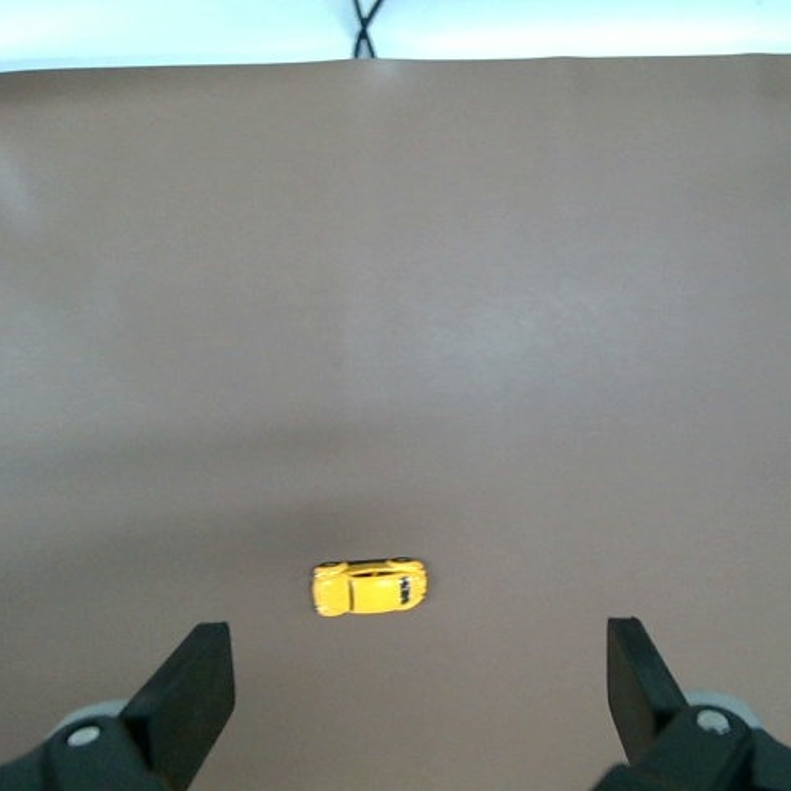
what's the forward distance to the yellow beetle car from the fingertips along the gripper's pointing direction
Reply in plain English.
Only counting the approach direction, the yellow beetle car is forward of the fingertip plane by 0.41 m.
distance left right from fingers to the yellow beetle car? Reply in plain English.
Compared with the fingertips, the yellow beetle car sits off to the side by 0.07 m to the left.
